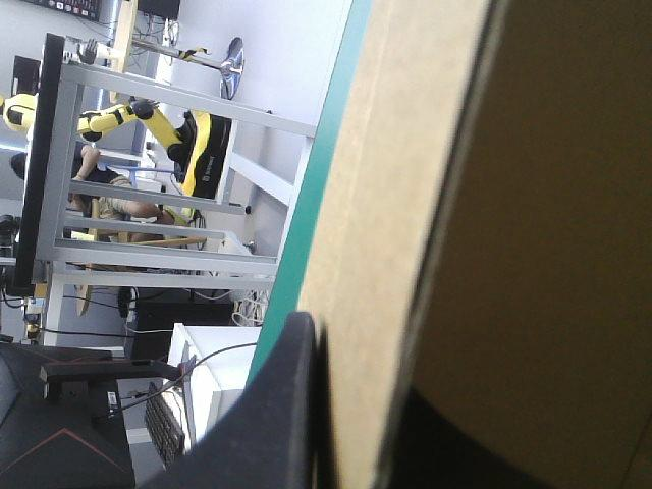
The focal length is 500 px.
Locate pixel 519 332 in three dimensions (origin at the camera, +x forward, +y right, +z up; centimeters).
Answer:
(7.3, 2.8, -1.6)

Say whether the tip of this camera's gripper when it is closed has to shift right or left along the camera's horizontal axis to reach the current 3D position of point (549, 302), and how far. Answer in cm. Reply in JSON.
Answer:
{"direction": "right", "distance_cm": 3.1}

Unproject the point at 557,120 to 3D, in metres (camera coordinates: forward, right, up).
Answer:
(0.067, 0.031, 0.013)

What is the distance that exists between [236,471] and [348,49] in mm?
439

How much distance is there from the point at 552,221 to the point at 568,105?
1.6 cm

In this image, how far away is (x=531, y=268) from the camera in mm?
71

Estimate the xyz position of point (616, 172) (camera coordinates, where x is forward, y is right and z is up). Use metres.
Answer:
(0.070, 0.040, 0.006)

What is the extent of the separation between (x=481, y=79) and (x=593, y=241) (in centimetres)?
2.8

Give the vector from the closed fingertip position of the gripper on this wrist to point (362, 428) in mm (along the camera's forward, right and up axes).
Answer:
(-48, 4, 2)

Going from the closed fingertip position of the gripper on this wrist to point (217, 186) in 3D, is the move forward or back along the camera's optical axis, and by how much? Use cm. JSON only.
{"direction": "forward", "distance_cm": 226.7}

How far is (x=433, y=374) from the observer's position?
0.072 metres

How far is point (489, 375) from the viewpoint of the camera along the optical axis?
7.3 cm

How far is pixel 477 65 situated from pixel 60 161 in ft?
4.455

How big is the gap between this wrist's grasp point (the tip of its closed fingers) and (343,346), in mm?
31

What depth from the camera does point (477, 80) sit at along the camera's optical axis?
65 mm

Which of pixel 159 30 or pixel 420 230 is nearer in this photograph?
pixel 420 230

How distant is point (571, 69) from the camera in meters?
0.066

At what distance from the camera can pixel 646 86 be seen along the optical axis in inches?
2.66

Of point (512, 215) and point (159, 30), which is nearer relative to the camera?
point (512, 215)

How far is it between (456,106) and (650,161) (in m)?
0.028

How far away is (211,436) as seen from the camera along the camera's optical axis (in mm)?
71

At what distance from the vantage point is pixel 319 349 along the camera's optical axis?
10.1 cm

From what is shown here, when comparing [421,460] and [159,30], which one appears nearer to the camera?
[421,460]

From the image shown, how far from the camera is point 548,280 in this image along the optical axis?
0.072 m
